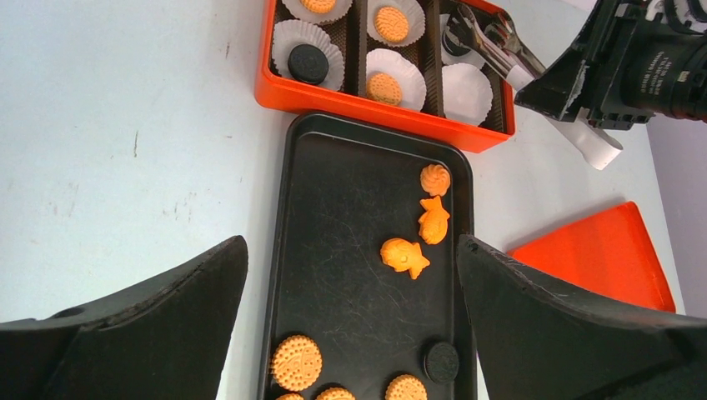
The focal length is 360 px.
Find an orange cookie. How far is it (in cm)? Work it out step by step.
Position in the image: (298, 356)
Edge pixels: (279, 346), (314, 381)
Apparent size = √((314 − 279)² + (381 − 346)²) = 49 px
Physical size ≈ 4.7 cm
Distance from the camera = focal length × physical size / apparent size = 360 × 4.7 / 49 = 34.5 cm
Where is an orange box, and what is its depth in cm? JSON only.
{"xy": [286, 95], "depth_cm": 35.8}
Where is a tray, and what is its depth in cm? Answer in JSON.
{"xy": [374, 314], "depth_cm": 38.8}
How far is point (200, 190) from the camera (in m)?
0.343
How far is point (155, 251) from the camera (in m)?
0.317
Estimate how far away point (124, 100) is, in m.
0.332
